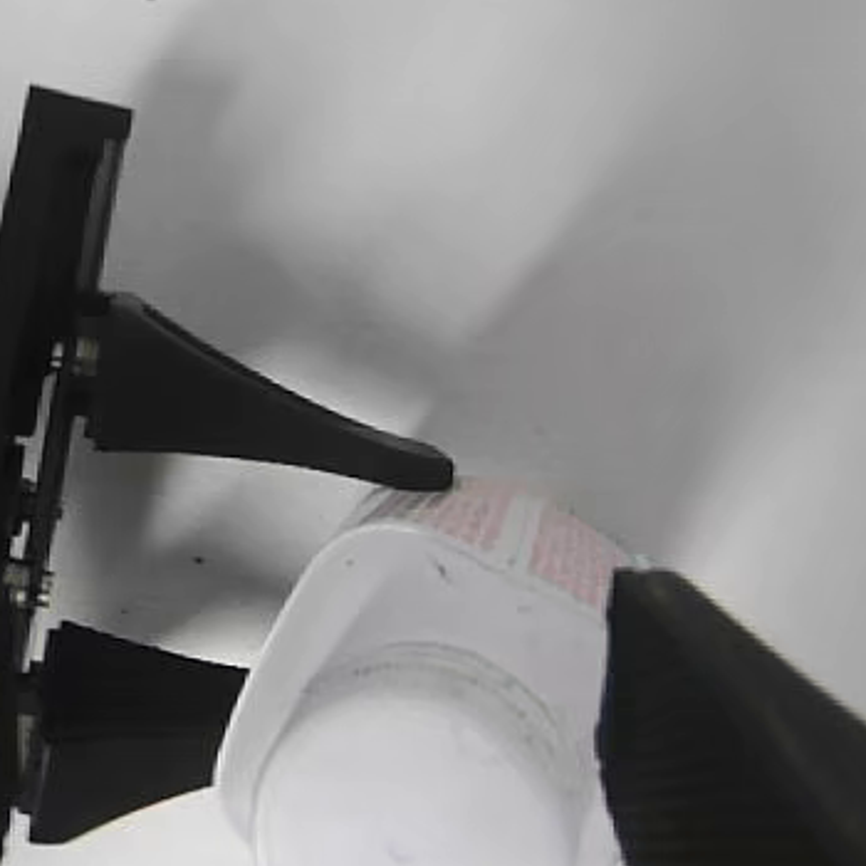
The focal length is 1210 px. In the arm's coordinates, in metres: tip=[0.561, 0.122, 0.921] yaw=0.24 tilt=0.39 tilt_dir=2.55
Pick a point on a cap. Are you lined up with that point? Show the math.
Cap: pixel (407, 840)
Spot straight below the gripper: (403, 544)
Offset right in the image ~ 0.006 m
Offset up in the image ~ -0.027 m
Image right, in the arm's axes = (cos(yaw), sin(yaw)) = (cos(0.24), sin(0.24)) = (0.971, 0.238)
Image up, in the arm's axes = (-sin(yaw), cos(yaw)) = (-0.238, 0.971)
Move = offset right * image right + offset up * image up = 0.006 * (0.971, 0.238) + (-0.027) * (-0.238, 0.971) = (0.012, -0.025) m
New position = tip + move = (0.561, 0.122) + (0.012, -0.025) = (0.573, 0.097) m
Distance to move = sqrt(0.012**2 + (-0.025)**2) = 0.028 m
Lined up (within 0.02 m)? 0.028 >= 0.02, so no
